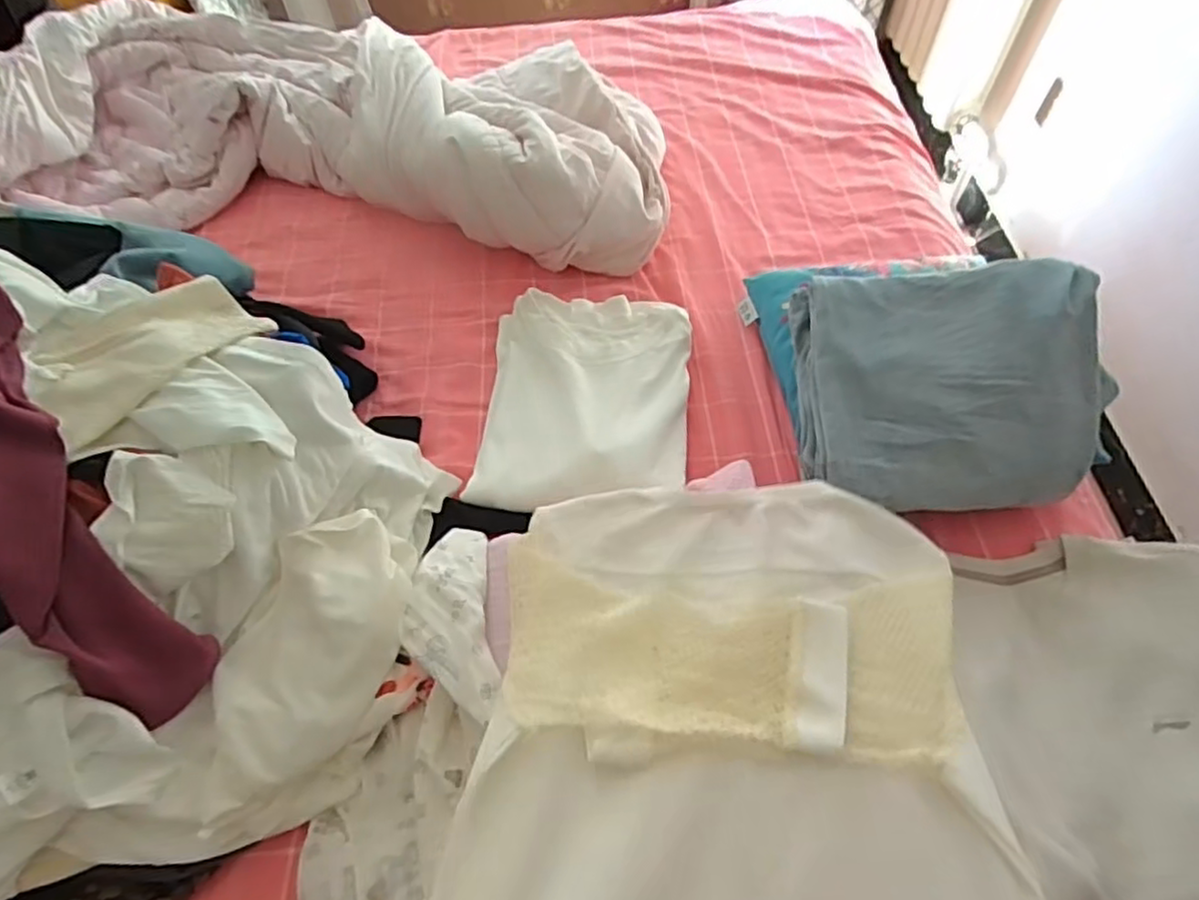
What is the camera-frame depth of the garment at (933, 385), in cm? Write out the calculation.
Edge pixels: (797, 385), (1116, 385)
Physical size parallel to the image plane: about 32.3 cm
Size in pixels = 1116 - 797 = 319 px
Focal length: about 680 px
Distance from the camera = focal length * physical size / size in pixels = 680 * 32.3 / 319 = 68.9 cm
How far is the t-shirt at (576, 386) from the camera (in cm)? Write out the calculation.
Edge pixels: (489, 401), (688, 401)
Physical size parallel to the image plane: about 23.6 cm
Size in pixels = 688 - 489 = 199 px
Distance from the camera = focal length * physical size / size in pixels = 680 * 23.6 / 199 = 80.6 cm
